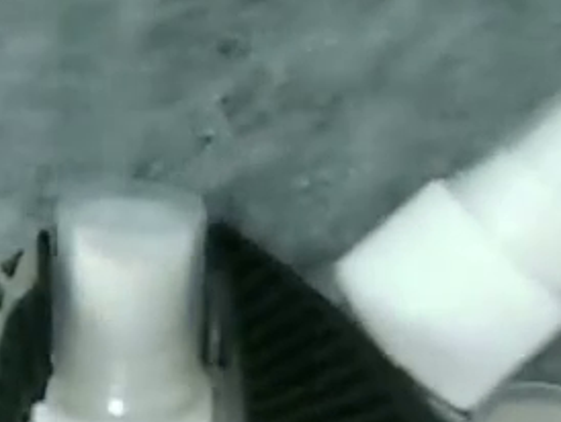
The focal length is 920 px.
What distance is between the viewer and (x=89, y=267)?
10.7 cm

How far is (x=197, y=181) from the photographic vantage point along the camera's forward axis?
11.1 cm

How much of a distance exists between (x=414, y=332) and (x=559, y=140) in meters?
0.027

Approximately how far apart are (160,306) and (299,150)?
0.025m

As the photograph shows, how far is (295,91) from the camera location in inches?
4.25

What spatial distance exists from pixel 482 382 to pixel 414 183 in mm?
24

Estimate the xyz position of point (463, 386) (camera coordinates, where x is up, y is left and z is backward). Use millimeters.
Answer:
(-20, -21, -113)

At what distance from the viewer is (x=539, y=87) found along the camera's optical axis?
0.366 feet

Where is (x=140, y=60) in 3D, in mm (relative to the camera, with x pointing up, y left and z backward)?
(17, 16, -104)

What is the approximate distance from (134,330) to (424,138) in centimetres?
4.1

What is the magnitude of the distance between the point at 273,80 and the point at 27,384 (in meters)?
0.046

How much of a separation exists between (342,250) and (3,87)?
4.7 cm

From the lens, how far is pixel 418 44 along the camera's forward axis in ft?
0.353

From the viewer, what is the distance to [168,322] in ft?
0.366

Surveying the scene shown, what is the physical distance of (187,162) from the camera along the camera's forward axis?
4.33 inches

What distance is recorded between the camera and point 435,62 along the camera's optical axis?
109 mm

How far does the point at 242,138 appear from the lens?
10.9 cm

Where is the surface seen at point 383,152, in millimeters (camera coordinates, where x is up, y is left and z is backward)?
(7, -12, -113)
